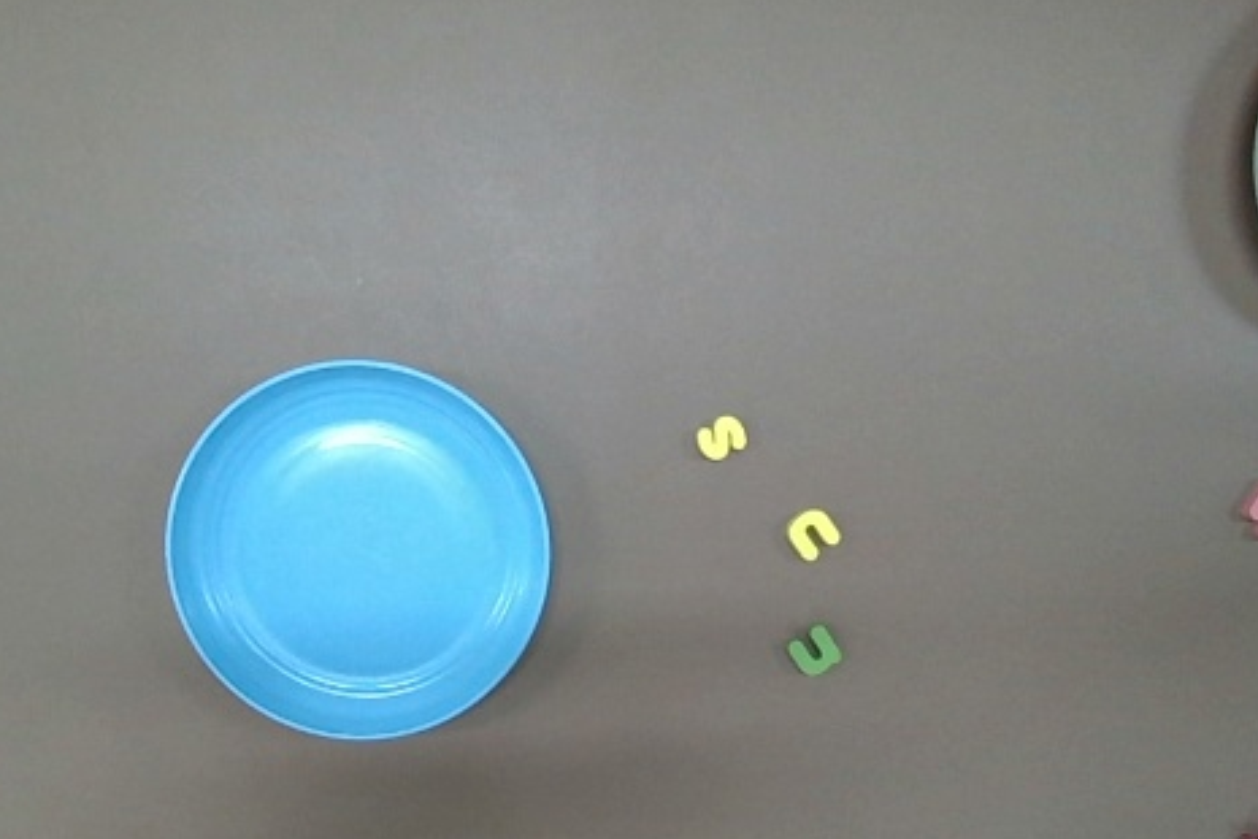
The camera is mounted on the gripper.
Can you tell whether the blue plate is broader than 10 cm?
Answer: yes
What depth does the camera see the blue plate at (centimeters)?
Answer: 56 cm
